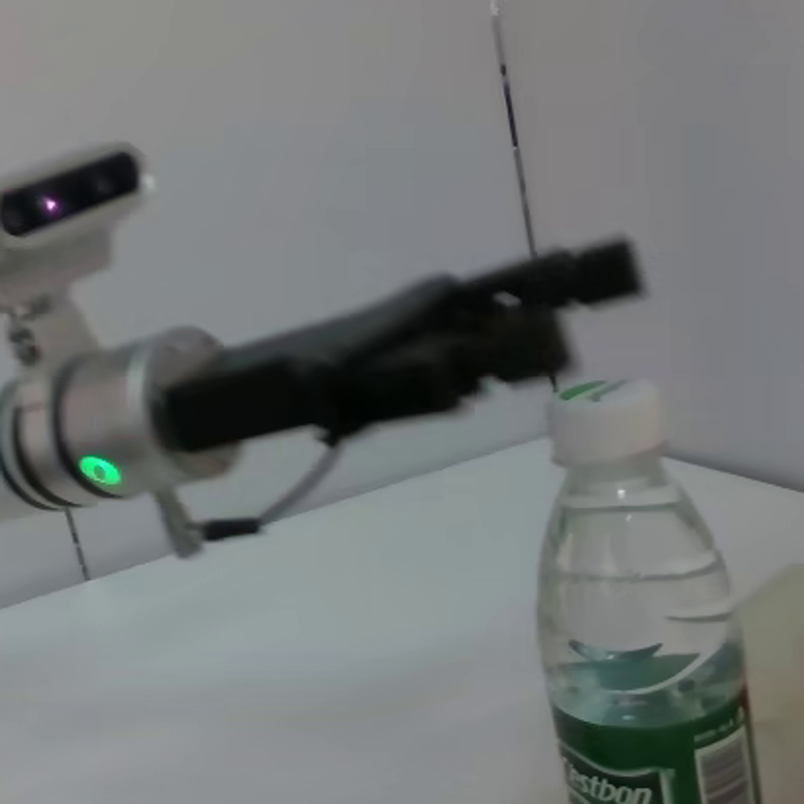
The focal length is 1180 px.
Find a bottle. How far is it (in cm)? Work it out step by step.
Position in the image: (644, 661)
Edges: (548, 680), (741, 648)
Apparent span = sqrt((741 - 548)^2 + (680 - 648)^2) = 196 px
Actual span ≈ 5.6 cm
Distance from the camera = focal length * actual span / apparent span = 1180 * 5.6 / 196 = 33.7 cm
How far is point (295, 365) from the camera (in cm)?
40.5
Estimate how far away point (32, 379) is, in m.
0.47
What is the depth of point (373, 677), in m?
0.61
